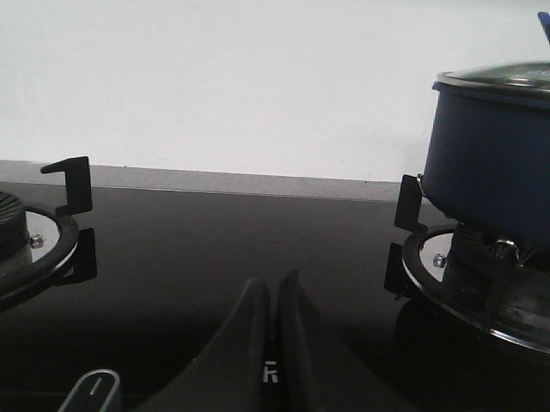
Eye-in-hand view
Next, the distance between the point at (381, 375) and the point at (147, 382).
(A) 23.3cm
(B) 43.6cm
(C) 12.5cm
(D) 81.4cm
-> (C) 12.5cm
how far away is the point at (381, 375) from the camera in this shot
(A) 16.5cm
(B) 11.6cm
(C) 23.4cm
-> (C) 23.4cm
60cm: is the point at (467, 275) farther than that from the camera?
(A) No
(B) Yes
-> (A) No
Is the point at (503, 174) farther from the camera than the point at (162, 69)?
(A) No
(B) Yes
-> (A) No
the depth at the point at (147, 382)?
(A) 38.7cm
(B) 12.4cm
(C) 21.9cm
-> (C) 21.9cm
whats closer to the camera the point at (136, 24) or the point at (492, 341)
(A) the point at (136, 24)
(B) the point at (492, 341)
-> (B) the point at (492, 341)
